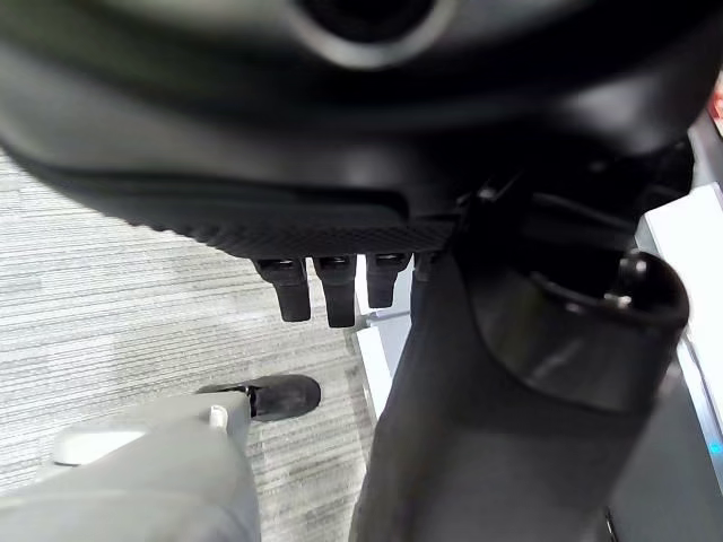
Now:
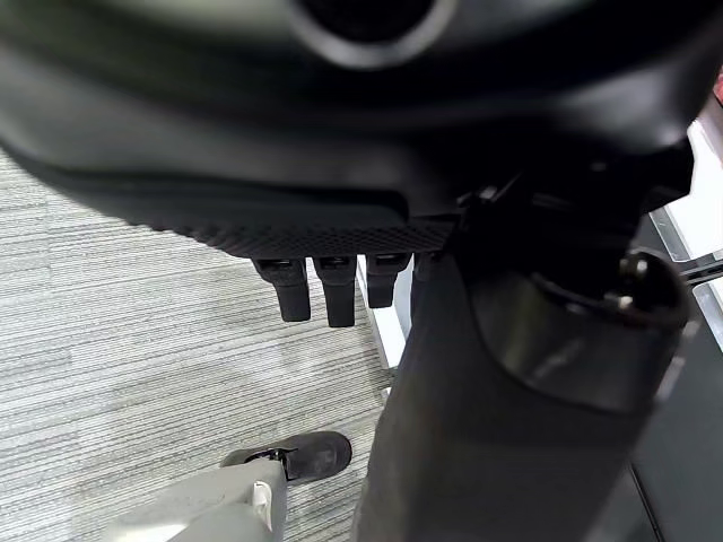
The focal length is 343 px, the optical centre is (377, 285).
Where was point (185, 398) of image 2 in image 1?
[158, 332]
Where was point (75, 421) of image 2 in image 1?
[44, 346]
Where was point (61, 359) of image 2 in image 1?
[31, 284]
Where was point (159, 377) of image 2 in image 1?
[131, 310]
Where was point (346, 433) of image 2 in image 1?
[316, 377]
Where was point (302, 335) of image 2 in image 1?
hidden
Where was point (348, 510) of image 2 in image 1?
[314, 448]
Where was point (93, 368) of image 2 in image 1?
[63, 296]
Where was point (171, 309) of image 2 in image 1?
[145, 244]
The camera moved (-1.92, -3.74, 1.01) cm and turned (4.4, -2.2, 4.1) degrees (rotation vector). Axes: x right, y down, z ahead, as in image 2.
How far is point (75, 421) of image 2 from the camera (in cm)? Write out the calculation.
In image 1: (44, 346)
Lens distortion: small
With the camera's turn undone = (44, 346) rotated by (-4.4, 2.2, -4.1) degrees = (69, 394)
Parallax in y = 394 - 421 = -27 px
Pixels from centre = 394 - 285 = 109 px
Depth = (focal length · move down - pixels from centre · move ahead) / parallax = (343 · (-3.74) - 109 · 1.01) / (-27) = (-1282.82 - 110.09) / (-27) = -1392.91 / (-27) = 51.6 cm
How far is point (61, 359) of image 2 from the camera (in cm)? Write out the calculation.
In image 1: (31, 284)
Lens distortion: small
With the camera's turn undone = (31, 284) rotated by (-4.4, 2.2, -4.1) degrees = (57, 333)
Parallax in y = 333 - 359 = -26 px
Pixels from centre = 333 - 285 = 48 px
Depth = (focal length · move down - pixels from centre · move ahead) / parallax = (343 · (-3.74) - 48 · 1.01) / (-26) = (-1282.82 - 48.48) / (-26) = -1331.3 / (-26) = 51.2 cm
